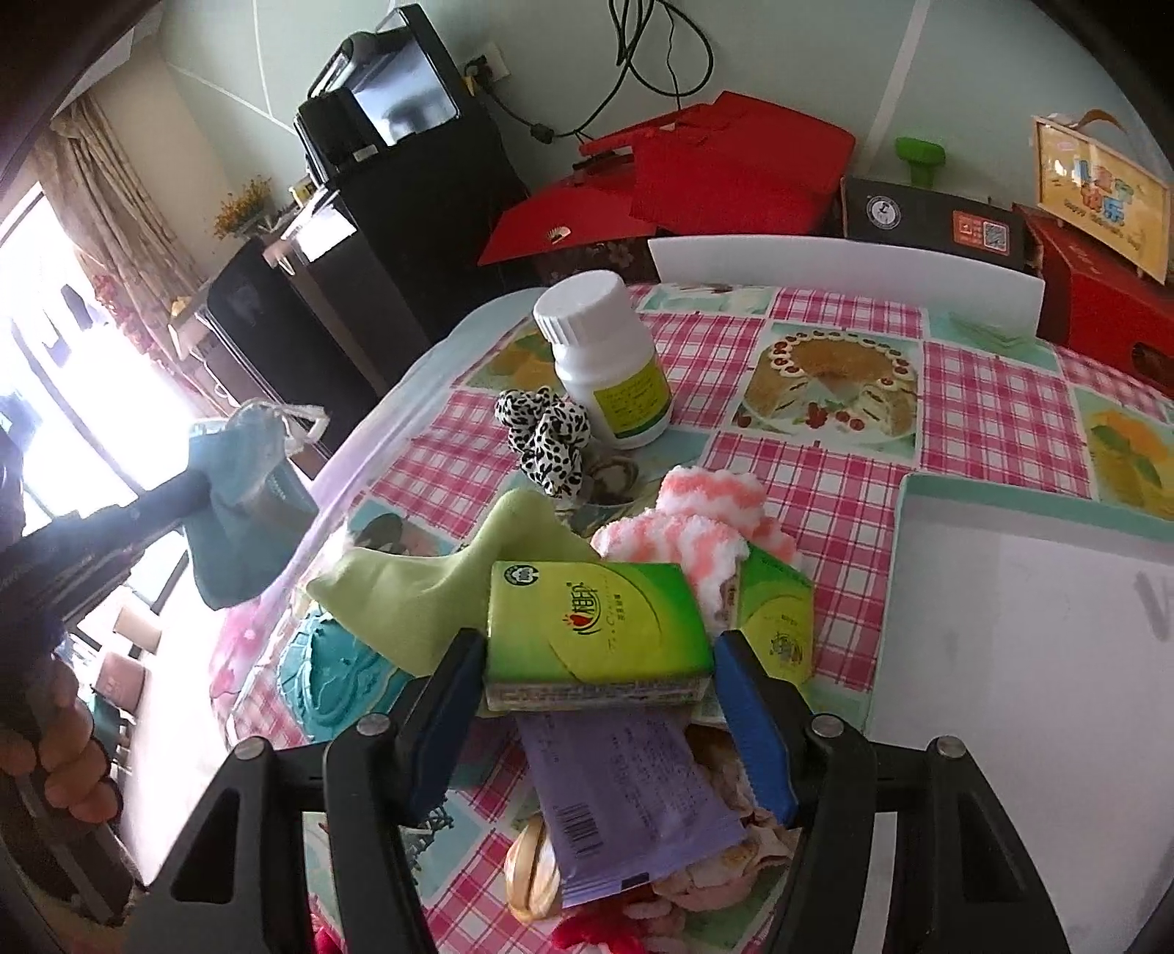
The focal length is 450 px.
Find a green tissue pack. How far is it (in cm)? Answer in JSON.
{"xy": [577, 634], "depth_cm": 12.2}
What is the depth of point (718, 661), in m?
0.11
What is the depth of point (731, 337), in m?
0.30
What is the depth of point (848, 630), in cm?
16.5
